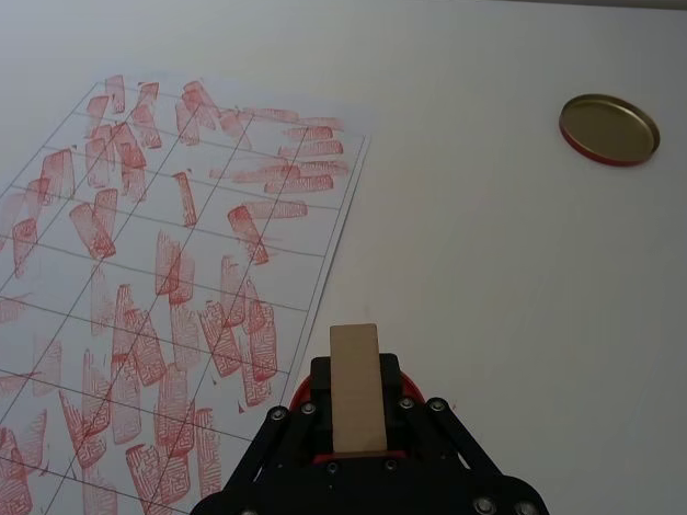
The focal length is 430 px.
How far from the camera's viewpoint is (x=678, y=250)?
25.5 cm

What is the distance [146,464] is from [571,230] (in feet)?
0.841

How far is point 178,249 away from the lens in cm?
23.8

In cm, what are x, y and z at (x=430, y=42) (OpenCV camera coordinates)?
(6.7, -16.6, 33.2)

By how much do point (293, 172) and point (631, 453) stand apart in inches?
8.96

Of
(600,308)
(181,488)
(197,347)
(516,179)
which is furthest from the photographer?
(516,179)

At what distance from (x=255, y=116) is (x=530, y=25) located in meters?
0.238

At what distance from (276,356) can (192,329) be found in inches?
1.78

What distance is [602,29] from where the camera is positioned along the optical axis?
0.349m

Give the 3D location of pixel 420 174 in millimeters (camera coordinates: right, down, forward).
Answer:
(48, -52, 272)

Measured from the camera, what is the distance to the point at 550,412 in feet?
0.667

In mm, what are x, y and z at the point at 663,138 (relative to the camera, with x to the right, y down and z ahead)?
(221, -82, 296)

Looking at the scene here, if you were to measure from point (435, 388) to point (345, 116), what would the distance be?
18.4cm

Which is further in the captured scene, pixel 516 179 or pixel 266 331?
pixel 516 179

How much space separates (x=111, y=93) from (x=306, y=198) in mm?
160

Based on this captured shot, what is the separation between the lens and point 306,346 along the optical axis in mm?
214

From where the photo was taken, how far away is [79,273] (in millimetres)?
229

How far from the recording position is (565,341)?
222 mm

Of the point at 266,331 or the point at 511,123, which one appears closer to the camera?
the point at 266,331

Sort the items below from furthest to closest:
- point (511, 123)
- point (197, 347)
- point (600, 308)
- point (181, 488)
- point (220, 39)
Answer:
point (220, 39) → point (511, 123) → point (600, 308) → point (197, 347) → point (181, 488)

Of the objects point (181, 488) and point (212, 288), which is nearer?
point (181, 488)

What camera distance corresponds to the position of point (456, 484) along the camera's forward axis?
0.109 metres

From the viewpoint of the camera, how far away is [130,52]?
1.024 ft
